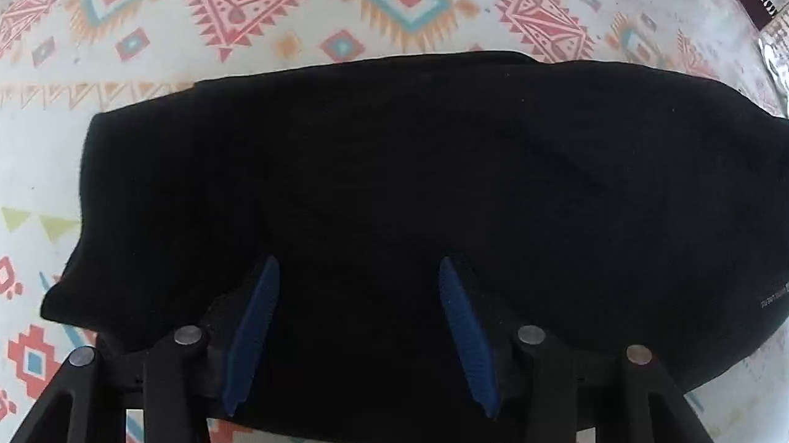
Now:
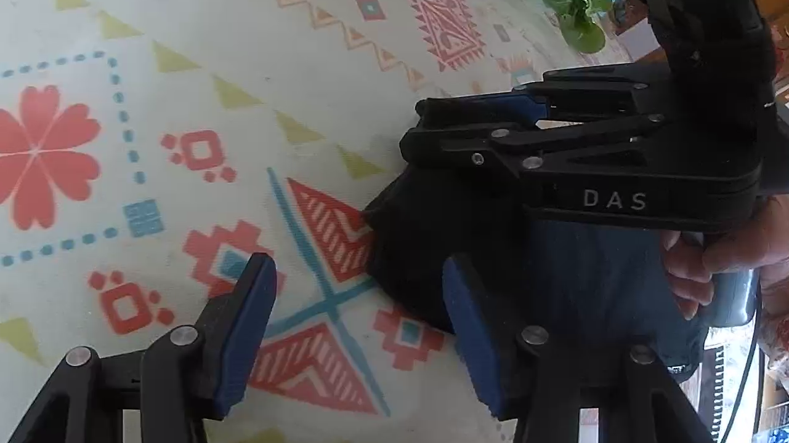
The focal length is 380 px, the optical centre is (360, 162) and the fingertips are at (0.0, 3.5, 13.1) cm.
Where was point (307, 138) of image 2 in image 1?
[62, 230]
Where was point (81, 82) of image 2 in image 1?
out of view
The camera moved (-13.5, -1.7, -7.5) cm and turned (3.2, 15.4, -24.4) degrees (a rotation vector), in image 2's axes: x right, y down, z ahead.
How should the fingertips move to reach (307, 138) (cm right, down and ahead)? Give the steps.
Same point in image 1: (62, 230)
Lens distortion: too large to triangulate
Depth by eye ≈ 16.0 cm
Right of the camera = (x − centre x) × depth / focal length = (307 − 360) × 16.0 / 380 = -2.2 cm
Down from the camera = (y − centre y) × depth / focal length = (138 − 162) × 16.0 / 380 = -1.0 cm
Offset = (right, down, depth) − fingertips = (-2.2, -1.0, 16.0) − (0.0, 3.5, 13.1) = (-2.2, -4.5, 2.9) cm
Is that point where the fingertips would close? no
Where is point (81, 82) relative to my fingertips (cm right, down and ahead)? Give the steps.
Same point in image 1: out of view, so can't triangulate
Depth by eye ≈ 11.5 cm
Right of the camera ≈ -10.7 cm
Down from the camera ≈ -3.1 cm
Offset = (right, down, depth) − fingertips = (-10.7, -3.1, 11.5) − (0.0, 3.5, 13.1) = (-10.7, -6.6, -1.6) cm
Is that point where the fingertips would close? no
